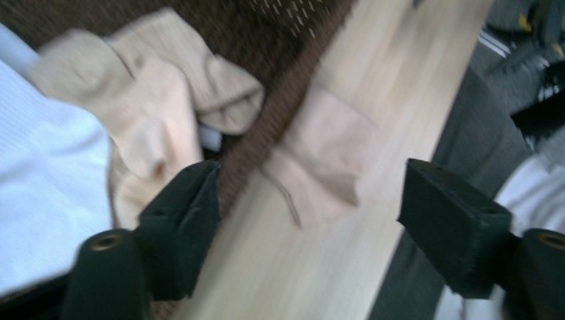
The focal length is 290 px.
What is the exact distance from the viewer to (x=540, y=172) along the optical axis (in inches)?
15.10

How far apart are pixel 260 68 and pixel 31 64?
0.176 meters

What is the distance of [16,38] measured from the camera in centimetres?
22.1

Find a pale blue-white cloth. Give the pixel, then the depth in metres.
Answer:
[45, 180], 0.213 metres

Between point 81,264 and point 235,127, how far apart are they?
194 mm

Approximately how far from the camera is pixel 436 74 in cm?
32.1

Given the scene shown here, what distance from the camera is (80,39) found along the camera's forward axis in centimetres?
21.4

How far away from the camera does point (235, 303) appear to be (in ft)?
0.812

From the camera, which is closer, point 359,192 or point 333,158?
point 333,158

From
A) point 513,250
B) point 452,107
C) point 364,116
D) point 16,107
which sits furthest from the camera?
point 452,107

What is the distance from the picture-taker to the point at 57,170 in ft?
0.698

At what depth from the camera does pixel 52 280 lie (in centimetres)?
21.3

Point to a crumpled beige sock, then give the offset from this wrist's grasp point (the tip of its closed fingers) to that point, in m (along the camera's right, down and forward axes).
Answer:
(153, 114), offset (-0.106, -0.042, 0.103)

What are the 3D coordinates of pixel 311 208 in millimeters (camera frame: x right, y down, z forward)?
(27, 45, 272)

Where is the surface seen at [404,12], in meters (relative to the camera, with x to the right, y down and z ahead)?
(0.135, -0.164, 0.320)

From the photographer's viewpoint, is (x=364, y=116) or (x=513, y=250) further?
(x=364, y=116)

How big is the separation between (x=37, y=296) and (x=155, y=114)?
15.8 cm

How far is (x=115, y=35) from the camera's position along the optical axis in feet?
0.810

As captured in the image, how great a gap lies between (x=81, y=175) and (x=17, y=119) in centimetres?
5.6
